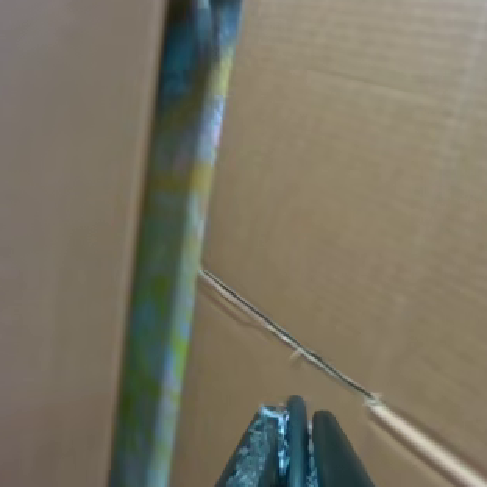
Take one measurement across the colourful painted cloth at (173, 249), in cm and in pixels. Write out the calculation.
Physical size ≈ 5.7 cm
Endpoints: (138, 244), (198, 254)
Size in the image = √((198 − 138)² + (254 − 244)²) = 61 px
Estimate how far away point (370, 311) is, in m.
0.33
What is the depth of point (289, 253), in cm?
38.4
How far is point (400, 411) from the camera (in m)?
0.32
